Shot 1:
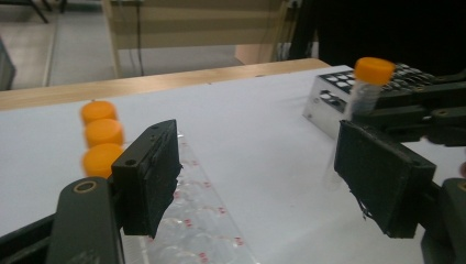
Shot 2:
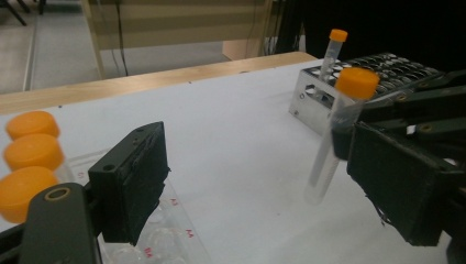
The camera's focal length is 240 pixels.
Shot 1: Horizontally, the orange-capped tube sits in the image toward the left.
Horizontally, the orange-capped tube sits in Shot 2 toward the left.
